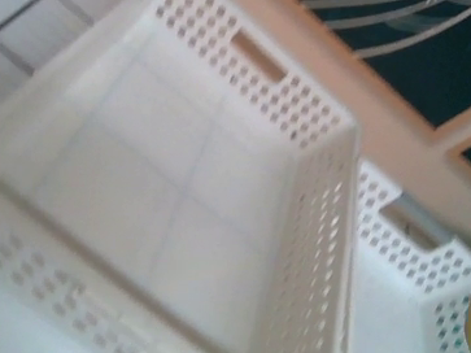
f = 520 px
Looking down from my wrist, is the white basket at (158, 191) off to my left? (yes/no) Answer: Yes
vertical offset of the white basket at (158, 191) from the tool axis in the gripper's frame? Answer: Down by 0.16 m
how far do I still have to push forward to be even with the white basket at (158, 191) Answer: Approximately 0.27 m
